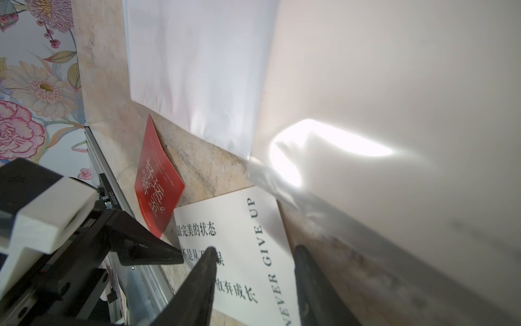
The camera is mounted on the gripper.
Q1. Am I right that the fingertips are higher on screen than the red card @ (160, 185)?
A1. No.

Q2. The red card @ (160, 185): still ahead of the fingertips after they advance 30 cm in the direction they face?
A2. No

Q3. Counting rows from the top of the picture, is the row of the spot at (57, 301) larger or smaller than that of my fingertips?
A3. The row number is larger for the spot at (57, 301).

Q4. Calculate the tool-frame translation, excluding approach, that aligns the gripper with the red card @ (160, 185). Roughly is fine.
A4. It's 11 cm left and 3 cm down in the gripper's frame.

